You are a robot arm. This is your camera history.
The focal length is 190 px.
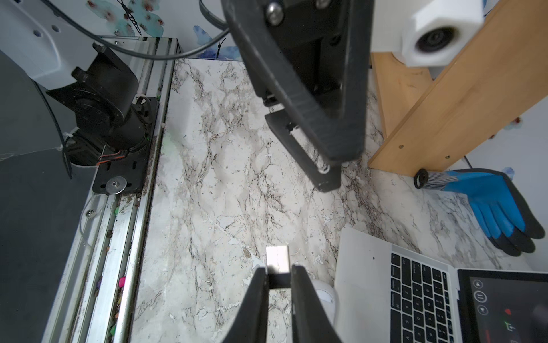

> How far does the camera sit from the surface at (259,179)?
Close to 0.371 metres.
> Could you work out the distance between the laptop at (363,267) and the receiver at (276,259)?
They're about 0.286 metres apart.
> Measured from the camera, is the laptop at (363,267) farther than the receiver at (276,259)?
yep
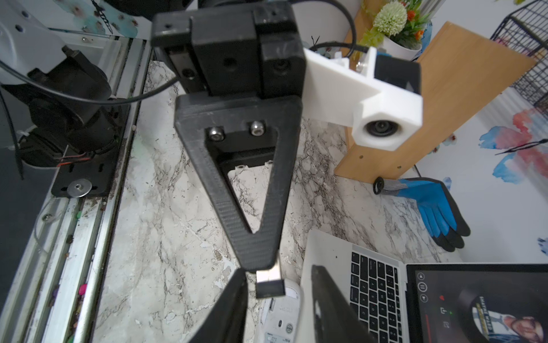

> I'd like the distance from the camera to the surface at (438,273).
That's 0.342 metres.
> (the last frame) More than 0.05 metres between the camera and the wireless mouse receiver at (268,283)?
yep
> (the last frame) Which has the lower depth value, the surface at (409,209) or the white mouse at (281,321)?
That's the white mouse at (281,321).
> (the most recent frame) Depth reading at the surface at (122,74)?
Close to 0.436 metres.
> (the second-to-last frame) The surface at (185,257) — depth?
0.296 metres or so.
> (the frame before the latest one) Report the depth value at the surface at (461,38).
0.099 metres, roughly.
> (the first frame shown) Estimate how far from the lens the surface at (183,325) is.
Roughly 0.261 metres from the viewpoint.
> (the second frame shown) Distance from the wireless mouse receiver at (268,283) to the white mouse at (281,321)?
About 0.247 metres apart.
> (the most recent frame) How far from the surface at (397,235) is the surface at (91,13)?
That's roughly 0.840 metres.
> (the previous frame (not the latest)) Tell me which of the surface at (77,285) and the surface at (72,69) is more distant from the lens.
The farther one is the surface at (77,285).
